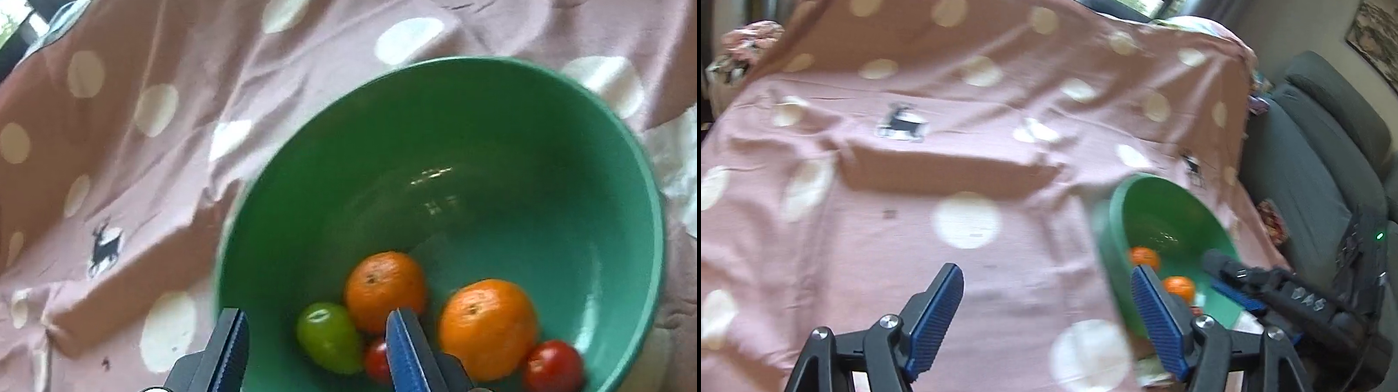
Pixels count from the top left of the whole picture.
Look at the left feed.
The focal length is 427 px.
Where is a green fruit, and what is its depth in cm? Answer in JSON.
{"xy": [327, 337], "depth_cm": 21.2}
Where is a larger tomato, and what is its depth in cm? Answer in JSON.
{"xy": [553, 367], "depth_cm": 14.7}
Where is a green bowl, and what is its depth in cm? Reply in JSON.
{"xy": [461, 178], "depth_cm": 23.9}
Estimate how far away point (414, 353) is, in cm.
9.3
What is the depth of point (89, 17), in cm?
50.6
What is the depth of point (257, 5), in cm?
47.2
